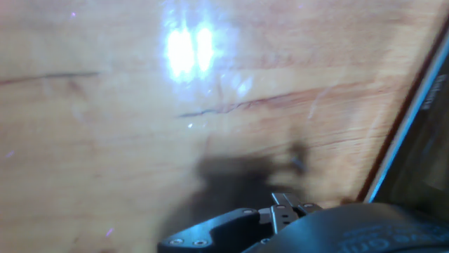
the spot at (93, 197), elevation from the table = 0.0cm
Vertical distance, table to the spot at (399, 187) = 6.4cm
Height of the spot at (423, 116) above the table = 4.9cm
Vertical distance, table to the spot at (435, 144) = 7.5cm
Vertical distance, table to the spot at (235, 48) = 0.0cm
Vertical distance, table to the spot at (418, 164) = 7.3cm
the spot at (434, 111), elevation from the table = 5.6cm
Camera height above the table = 41.7cm
